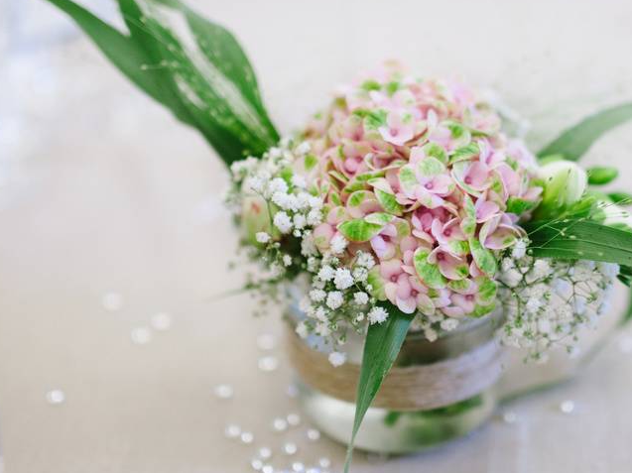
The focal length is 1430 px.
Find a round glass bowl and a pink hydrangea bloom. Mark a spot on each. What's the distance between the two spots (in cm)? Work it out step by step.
Round glass bowl: at (407, 391), depth ≈ 71.4 cm
Pink hydrangea bloom: at (421, 188), depth ≈ 66.4 cm
Gap across the image ≈ 10.1 cm
Depth gap = 71.4 - 66.4 = 5.0 cm
Total distance = √(gap across the image² + depth gap²) = √(10.1² + 5.0²) = 11.3 cm
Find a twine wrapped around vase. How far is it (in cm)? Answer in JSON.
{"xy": [403, 378], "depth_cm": 70.9}
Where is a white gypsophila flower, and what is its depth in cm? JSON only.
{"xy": [553, 302], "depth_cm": 70.5}
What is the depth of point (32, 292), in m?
0.877
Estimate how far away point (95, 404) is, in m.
0.783
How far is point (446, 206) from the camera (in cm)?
66.4
